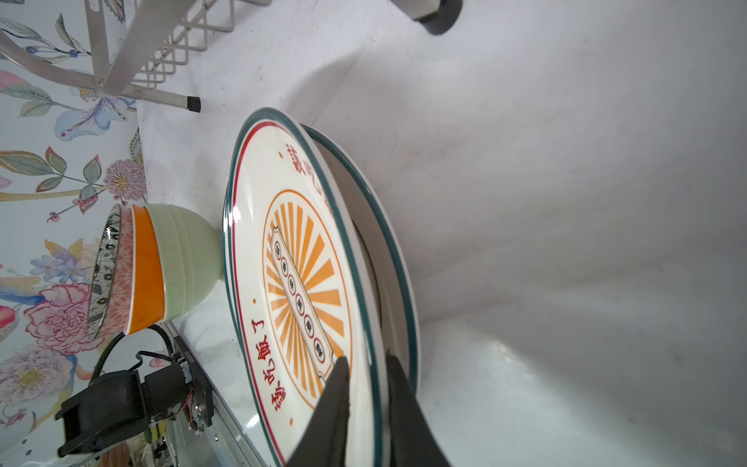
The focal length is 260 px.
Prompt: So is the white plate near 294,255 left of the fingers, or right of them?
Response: left

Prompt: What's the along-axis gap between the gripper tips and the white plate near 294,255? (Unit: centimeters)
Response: 7.5

